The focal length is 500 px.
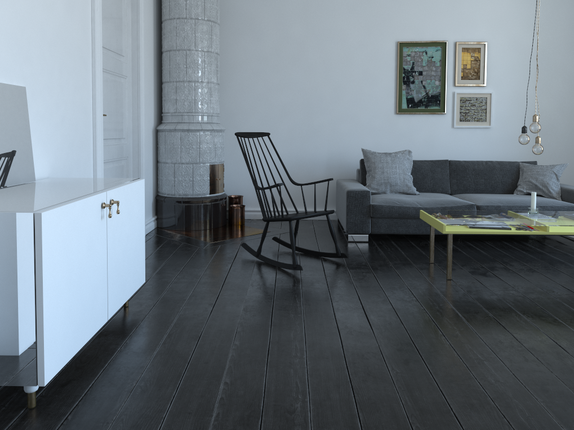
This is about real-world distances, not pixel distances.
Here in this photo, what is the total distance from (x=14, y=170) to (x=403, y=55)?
14.1ft

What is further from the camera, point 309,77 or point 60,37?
point 309,77

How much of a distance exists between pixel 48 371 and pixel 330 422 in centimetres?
101

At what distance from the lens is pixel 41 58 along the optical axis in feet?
8.93

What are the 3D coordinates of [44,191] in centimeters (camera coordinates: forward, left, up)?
(631, 308, 30)

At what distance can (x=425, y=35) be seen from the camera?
538 cm

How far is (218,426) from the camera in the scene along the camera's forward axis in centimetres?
180

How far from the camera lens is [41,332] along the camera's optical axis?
1.78 meters

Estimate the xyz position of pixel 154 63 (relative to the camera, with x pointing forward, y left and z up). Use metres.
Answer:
(4.98, 1.37, 1.56)

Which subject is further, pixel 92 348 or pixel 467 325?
pixel 467 325

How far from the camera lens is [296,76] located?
5.47 metres

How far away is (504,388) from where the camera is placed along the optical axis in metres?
2.07

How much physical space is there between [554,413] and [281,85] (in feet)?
14.2

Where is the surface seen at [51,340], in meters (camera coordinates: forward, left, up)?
(1.84, 0.84, -0.44)

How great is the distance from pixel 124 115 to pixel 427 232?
292 centimetres

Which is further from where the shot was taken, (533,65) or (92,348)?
(533,65)

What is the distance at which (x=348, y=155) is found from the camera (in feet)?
18.4

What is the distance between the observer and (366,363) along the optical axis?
2.27 metres

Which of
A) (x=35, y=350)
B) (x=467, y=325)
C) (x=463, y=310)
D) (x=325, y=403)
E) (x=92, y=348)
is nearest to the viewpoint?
(x=35, y=350)

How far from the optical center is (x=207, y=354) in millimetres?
2341

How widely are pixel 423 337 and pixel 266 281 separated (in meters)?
1.20

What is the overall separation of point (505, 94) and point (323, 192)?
234 centimetres

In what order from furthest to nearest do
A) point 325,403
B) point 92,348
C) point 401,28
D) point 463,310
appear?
point 401,28 > point 463,310 > point 92,348 > point 325,403
